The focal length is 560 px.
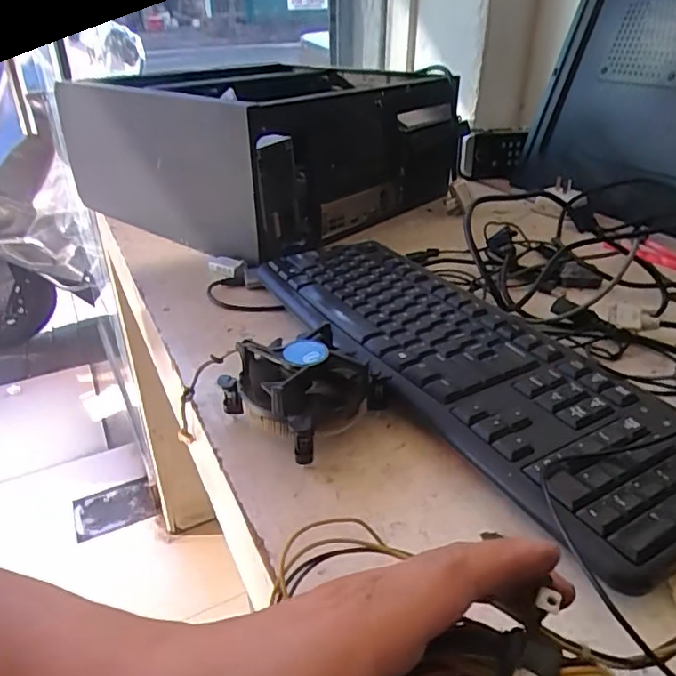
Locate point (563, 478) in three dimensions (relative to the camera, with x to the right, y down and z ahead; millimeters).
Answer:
(127, 79, 313)

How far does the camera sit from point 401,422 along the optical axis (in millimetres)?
390

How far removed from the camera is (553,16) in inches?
32.38

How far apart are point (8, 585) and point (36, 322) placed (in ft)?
4.936

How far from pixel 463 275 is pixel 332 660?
0.469 m

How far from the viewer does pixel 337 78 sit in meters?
0.764

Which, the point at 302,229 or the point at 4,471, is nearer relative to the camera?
the point at 302,229

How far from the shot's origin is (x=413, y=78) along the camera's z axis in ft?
2.264

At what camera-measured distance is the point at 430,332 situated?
441 millimetres

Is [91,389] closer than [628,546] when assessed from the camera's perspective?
No

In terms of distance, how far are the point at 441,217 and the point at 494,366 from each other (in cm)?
39.3

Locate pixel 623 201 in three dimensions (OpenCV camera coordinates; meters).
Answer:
(0.358, -0.171, 0.698)

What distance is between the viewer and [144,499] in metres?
1.267

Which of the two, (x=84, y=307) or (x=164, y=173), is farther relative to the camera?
(x=84, y=307)

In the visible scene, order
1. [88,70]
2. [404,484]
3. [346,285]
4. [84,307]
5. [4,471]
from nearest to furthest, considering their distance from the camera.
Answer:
[404,484], [346,285], [88,70], [4,471], [84,307]

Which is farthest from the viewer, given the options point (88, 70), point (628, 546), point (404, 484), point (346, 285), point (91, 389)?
point (91, 389)

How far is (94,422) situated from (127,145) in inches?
41.54

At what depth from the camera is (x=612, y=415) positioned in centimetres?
35.7

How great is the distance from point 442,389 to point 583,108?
0.560 meters

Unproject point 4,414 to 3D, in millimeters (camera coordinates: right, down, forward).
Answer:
(-887, 202, 1482)

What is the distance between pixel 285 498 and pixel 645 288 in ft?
1.401

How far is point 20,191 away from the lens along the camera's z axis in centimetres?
130.2

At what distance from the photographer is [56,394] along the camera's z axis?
5.031ft
